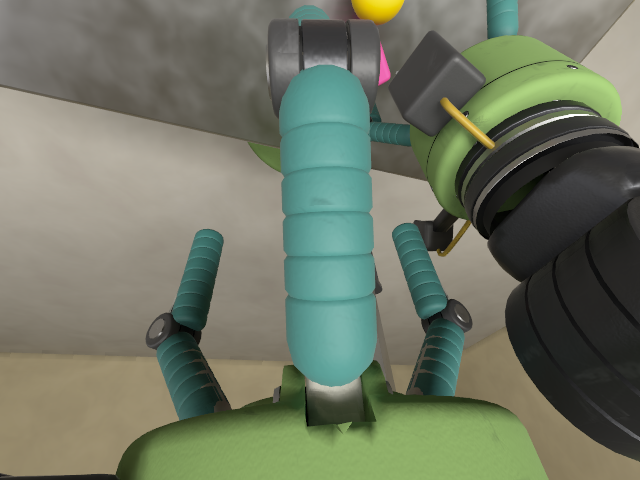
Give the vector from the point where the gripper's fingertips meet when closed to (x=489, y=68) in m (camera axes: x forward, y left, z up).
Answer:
(0.003, -0.081, 0.055)

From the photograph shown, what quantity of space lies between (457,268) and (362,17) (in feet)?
7.510

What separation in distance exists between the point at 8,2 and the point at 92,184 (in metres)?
1.445

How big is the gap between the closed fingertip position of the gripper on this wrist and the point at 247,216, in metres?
1.640

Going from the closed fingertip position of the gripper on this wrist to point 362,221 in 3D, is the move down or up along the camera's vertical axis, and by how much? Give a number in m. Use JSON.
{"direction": "down", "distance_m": 0.020}

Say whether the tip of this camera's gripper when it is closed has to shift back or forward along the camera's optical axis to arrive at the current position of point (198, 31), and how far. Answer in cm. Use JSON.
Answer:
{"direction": "forward", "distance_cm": 19.2}

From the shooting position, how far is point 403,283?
2402 mm

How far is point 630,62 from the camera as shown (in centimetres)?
119.2

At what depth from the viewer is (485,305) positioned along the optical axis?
2813mm

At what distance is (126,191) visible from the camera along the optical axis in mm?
1517

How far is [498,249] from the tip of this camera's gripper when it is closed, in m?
0.089

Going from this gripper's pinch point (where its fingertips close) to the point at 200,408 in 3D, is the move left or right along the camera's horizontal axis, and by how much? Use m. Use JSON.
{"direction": "left", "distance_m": 0.030}

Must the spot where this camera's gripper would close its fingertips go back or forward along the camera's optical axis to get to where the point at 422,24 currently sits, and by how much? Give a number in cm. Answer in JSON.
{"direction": "forward", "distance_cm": 20.0}

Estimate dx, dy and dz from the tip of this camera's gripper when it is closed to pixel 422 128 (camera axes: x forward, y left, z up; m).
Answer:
(0.009, -0.053, 0.030)

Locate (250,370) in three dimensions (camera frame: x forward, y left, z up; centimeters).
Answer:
(345.8, 82.4, -154.7)

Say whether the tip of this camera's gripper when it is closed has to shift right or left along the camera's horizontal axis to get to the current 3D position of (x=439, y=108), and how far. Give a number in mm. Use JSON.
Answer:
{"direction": "right", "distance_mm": 59}

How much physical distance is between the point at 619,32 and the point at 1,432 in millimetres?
4856

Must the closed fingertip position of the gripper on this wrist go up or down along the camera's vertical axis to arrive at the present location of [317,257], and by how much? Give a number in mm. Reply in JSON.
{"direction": "down", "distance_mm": 25}

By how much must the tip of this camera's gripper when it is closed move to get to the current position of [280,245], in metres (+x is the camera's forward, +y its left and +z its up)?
(1.801, 0.257, -0.059)

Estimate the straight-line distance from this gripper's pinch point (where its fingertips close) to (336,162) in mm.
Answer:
91
